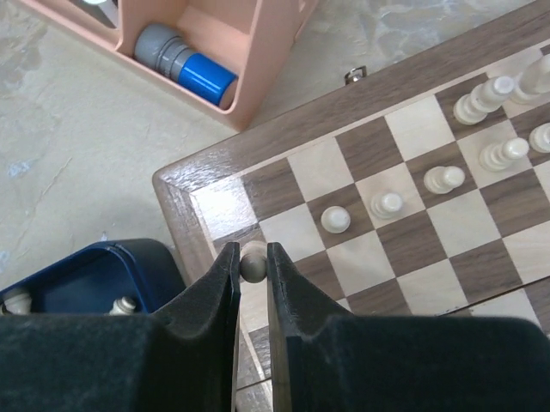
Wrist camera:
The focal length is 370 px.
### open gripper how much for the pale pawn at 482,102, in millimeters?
15 millimeters

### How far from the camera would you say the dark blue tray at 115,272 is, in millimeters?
260 millimeters

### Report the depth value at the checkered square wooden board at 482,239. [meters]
0.206 meters

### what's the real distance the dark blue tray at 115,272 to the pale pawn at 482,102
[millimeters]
244 millimeters

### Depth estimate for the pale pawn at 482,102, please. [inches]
7.2 inches

